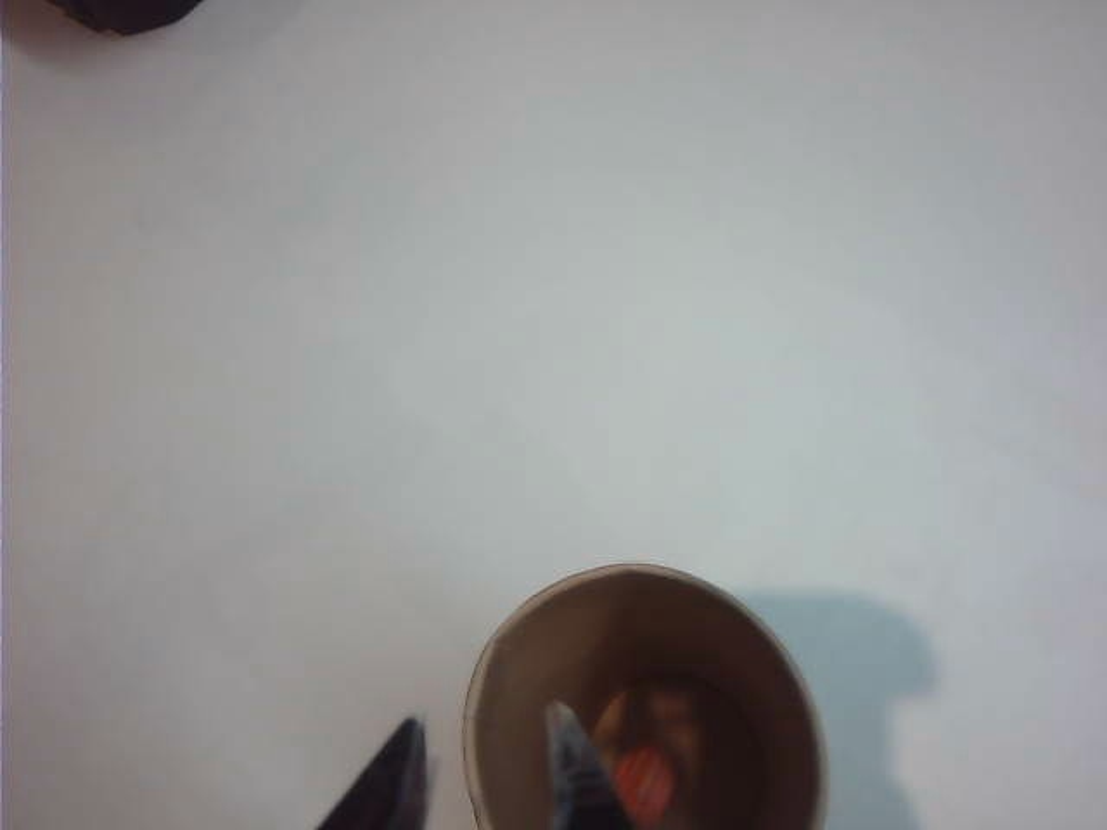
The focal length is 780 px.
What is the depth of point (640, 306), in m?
0.323
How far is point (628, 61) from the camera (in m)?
0.387
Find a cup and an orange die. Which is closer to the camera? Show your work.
Cup: at (763, 666), depth ≈ 17.6 cm
Orange die: at (644, 780), depth ≈ 23.6 cm
Compare the depths: 17.6 < 23.6
Answer: cup
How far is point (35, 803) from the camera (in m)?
0.284
